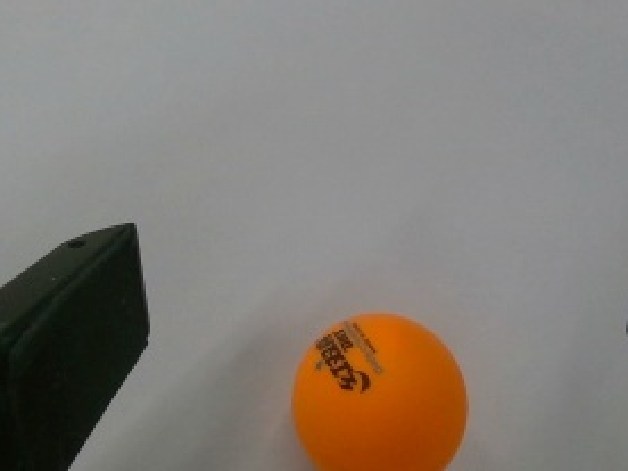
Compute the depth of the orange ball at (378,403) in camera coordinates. About 9.7 cm.
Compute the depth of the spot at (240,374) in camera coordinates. About 13.6 cm.
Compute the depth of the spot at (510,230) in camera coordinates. About 17.1 cm.
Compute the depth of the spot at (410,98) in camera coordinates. About 20.1 cm.
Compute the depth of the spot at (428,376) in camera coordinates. About 10.2 cm.
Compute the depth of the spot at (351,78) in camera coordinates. About 20.4 cm.
